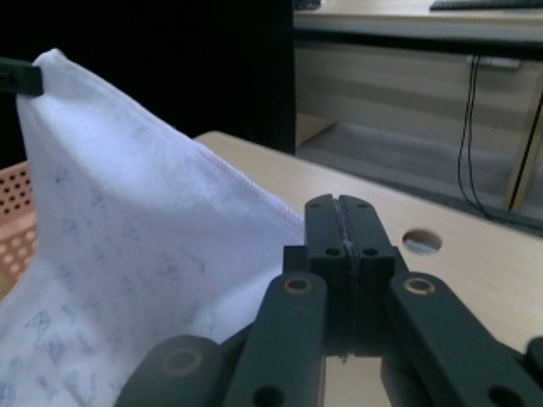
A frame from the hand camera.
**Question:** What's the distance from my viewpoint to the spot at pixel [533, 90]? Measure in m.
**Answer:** approx. 1.168 meters

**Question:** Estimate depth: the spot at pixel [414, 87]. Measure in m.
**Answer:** approx. 1.436 meters

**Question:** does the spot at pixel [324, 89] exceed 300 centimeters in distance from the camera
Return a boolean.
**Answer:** false

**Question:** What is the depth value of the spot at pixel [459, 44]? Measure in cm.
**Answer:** approx. 88.7 centimeters

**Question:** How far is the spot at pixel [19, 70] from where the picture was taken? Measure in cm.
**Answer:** approx. 30.9 centimeters

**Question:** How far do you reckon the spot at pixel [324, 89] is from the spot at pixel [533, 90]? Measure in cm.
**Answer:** approx. 86.7 centimeters

